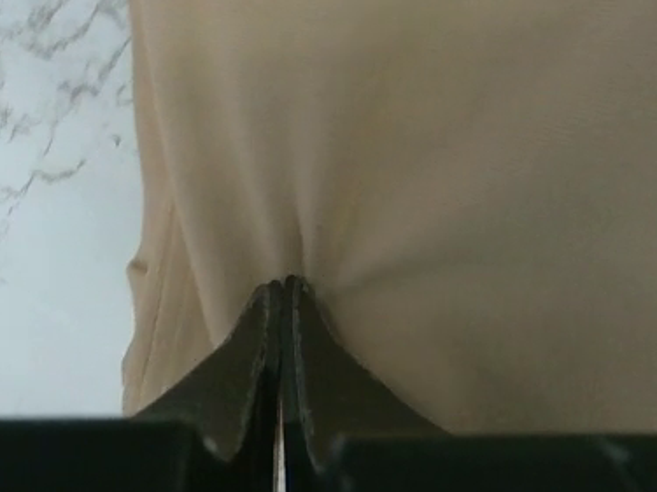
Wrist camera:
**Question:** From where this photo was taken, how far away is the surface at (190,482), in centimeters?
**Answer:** ~3.8cm

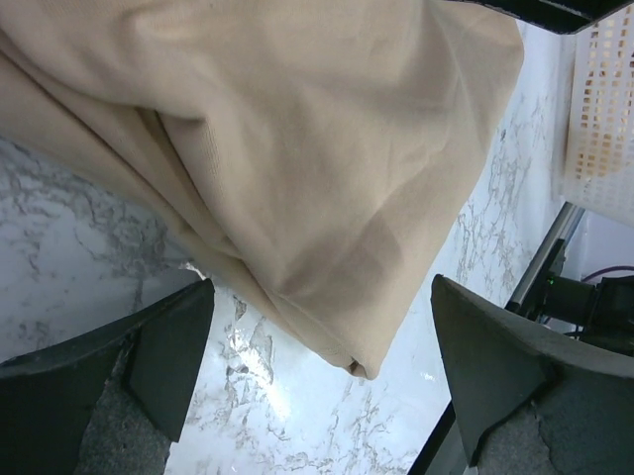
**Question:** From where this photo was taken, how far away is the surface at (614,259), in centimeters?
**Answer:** ~79.1cm

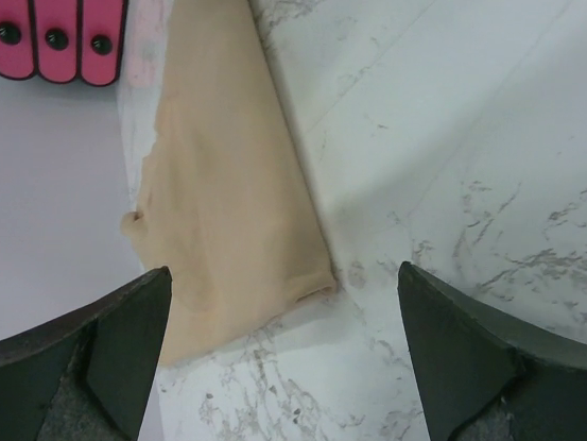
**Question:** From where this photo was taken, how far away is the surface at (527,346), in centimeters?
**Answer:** ~7.5cm

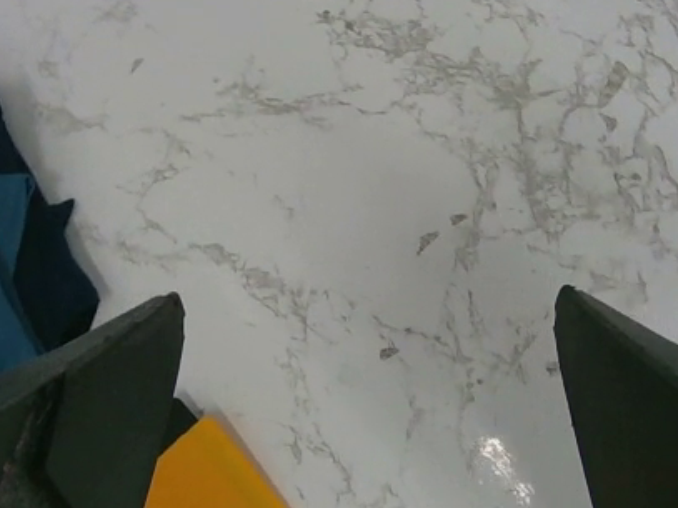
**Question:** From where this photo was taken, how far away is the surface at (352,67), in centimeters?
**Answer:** ~37.8cm

